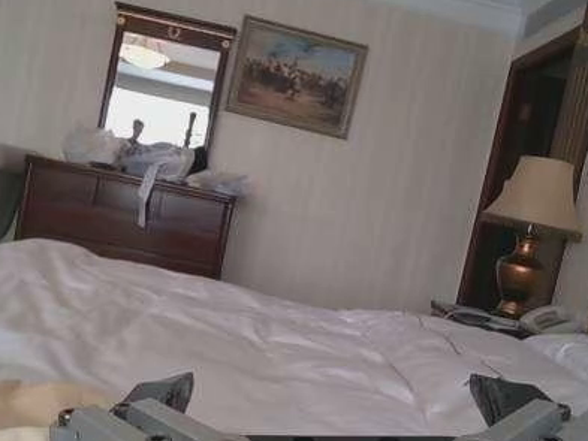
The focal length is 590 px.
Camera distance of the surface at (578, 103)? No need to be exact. 2.8 m
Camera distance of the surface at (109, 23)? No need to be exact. 3.7 m
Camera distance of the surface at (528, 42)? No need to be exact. 3.7 m
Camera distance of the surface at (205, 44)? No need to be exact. 3.7 m
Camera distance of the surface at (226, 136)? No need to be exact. 3.8 m
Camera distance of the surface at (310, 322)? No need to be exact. 1.6 m
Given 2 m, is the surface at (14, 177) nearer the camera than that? nope
